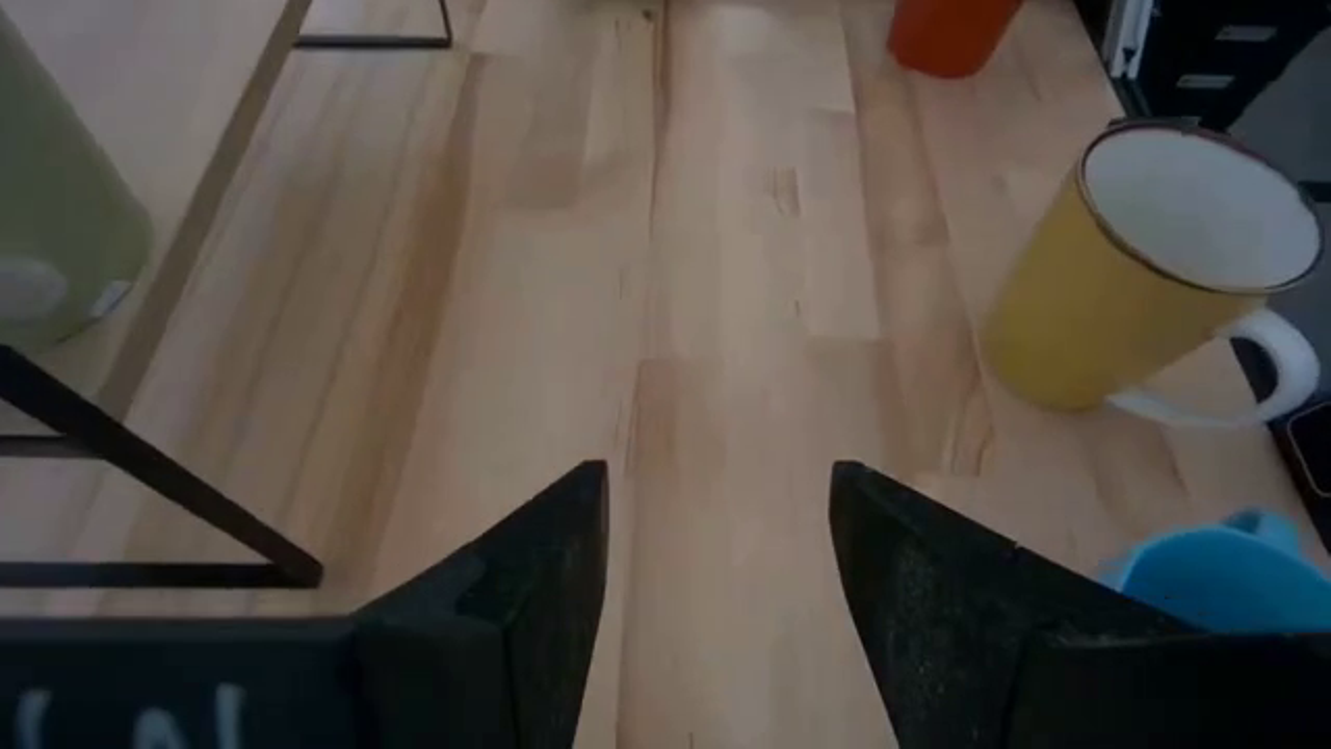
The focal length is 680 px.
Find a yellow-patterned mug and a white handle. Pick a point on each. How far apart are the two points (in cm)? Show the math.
Yellow-patterned mug: at (1180, 229), depth ≈ 26.6 cm
White handle: at (1263, 325), depth ≈ 25.9 cm
Offset in the image plane ≈ 4.7 cm
Depth offset = 26.6 - 25.9 = 0.7 cm
Distance = √(offset in the image plane² + depth offset²) = √(4.7² + 0.7²) = 4.8 cm
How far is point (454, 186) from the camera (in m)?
0.421
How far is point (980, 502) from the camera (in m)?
0.329
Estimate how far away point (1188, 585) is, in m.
0.241
